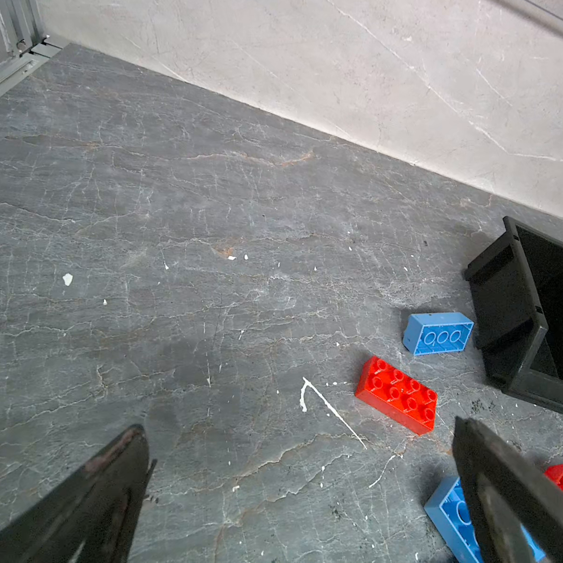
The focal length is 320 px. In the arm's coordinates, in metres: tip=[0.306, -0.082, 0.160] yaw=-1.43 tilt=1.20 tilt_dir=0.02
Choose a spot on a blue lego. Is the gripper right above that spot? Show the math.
Blue lego: pixel (436, 333)
Spot straight below the gripper: (234, 508)
Offset right in the image ≈ 0.171 m
Offset up in the image ≈ 0.130 m
Image right, in the arm's axes = (cos(yaw), sin(yaw)) = (cos(-1.43), sin(-1.43)) = (0.140, -0.990)
Image up, in the arm's axes = (-sin(yaw), cos(yaw)) = (0.990, 0.140)
Move = offset right · image right + offset up · image up = 0.171 · (0.140, -0.990) + 0.130 · (0.990, 0.140) = (0.153, -0.151) m
New position = tip + move = (0.306, -0.082) + (0.153, -0.151) = (0.459, -0.233) m
Distance to move = √(0.153² + (-0.151)²) = 0.215 m
Lined up (within 0.02 m)? 0.215 ≥ 0.02, so no
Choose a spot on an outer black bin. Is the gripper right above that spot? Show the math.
Outer black bin: pixel (561, 356)
Spot straight below the gripper: (234, 508)
Offset right in the image ≈ 0.352 m
Offset up in the image ≈ 0.138 m
Image right, in the arm's axes = (cos(yaw), sin(yaw)) = (cos(-1.43), sin(-1.43)) = (0.140, -0.990)
Image up, in the arm's axes = (-sin(yaw), cos(yaw)) = (0.990, 0.140)
Move = offset right · image right + offset up · image up = 0.352 · (0.140, -0.990) + 0.138 · (0.990, 0.140) = (0.186, -0.329) m
New position = tip + move = (0.306, -0.082) + (0.186, -0.329) = (0.492, -0.411) m
Distance to move = √(0.186² + (-0.329)²) = 0.378 m
Lined up (within 0.02 m)? 0.378 ≥ 0.02, so no
